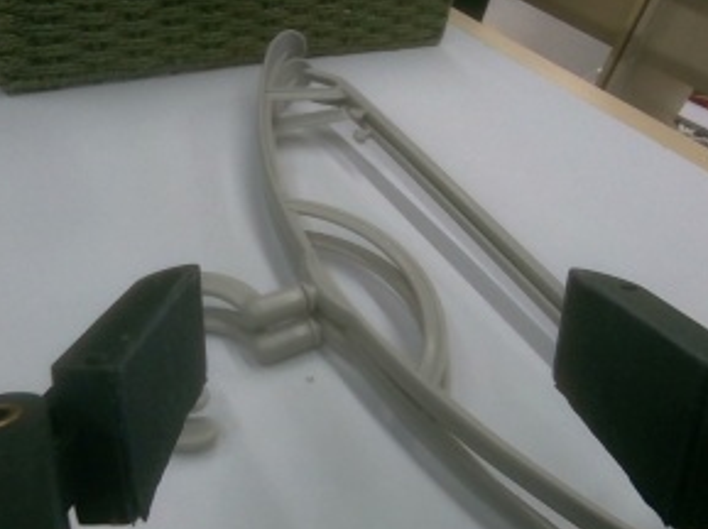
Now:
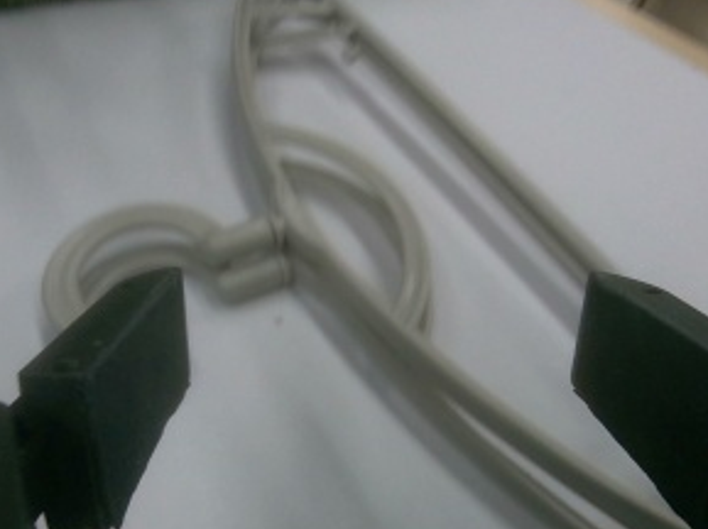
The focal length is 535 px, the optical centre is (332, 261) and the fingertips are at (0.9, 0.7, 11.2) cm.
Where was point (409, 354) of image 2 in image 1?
[429, 404]
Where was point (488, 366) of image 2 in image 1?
[502, 420]
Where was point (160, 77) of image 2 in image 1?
[187, 153]
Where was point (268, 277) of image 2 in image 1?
[300, 340]
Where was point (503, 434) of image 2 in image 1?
[512, 475]
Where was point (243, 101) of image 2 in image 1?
[270, 175]
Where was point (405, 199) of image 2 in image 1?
[420, 268]
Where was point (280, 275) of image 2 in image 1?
[311, 338]
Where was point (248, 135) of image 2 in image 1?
[276, 207]
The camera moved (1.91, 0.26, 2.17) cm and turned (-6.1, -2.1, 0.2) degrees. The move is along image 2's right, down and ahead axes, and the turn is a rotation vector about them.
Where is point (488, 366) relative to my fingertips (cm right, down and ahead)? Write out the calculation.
In image 1: (502, 420)
Lens distortion: small
Corrected for the turn = (502, 420) rotated by (6.1, 2.1, -0.2) degrees = (520, 361)
Shift in x = 520 - 488 = 32 px
Pixels from centre = 520 - 332 = 188 px
Depth = (focal length * move right - pixels from centre * move ahead) / shift = (535 * 1.91 - 188 * 2.17) / 32 = (1021.85 - 407.96) / 32 = 613.89 / 32 = 19.2 cm
Right of the camera = (x - centre x) * depth / focal length = (488 - 332) * 19.2 / 535 = 5.6 cm
Down from the camera = (y - centre y) * depth / focal length = (366 - 261) * 19.2 / 535 = 3.8 cm
From the fingertips = (right, down, depth) - fingertips = (5.6, 3.8, 19.2) - (0.9, 0.7, 11.2) = (4.7, 3.1, 8.0) cm
Between the fingers? no
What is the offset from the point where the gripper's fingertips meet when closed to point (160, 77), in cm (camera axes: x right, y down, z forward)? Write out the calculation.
In image 1: (187, 153)
Lens distortion: small
Corrected for the turn = (187, 153) rotated by (6.1, 2.1, -0.2) degrees = (204, 94)
Shift in x = 204 - 160 = 44 px
Pixels from centre = 204 - 332 = -128 px
Depth = (focal length * move right - pixels from centre * move ahead) / shift = (535 * 1.91 - (-128) * 2.17) / 44 = (1021.85 - (-277.76)) / 44 = 1299.61 / 44 = 29.5 cm
Right of the camera ≈ -9.6 cm
Down from the camera ≈ -10.3 cm
From the fingertips = (right, down, depth) - fingertips = (-9.6, -10.3, 29.5) - (0.9, 0.7, 11.2) = (-10.5, -11.0, 18.3) cm
Between the fingers? no
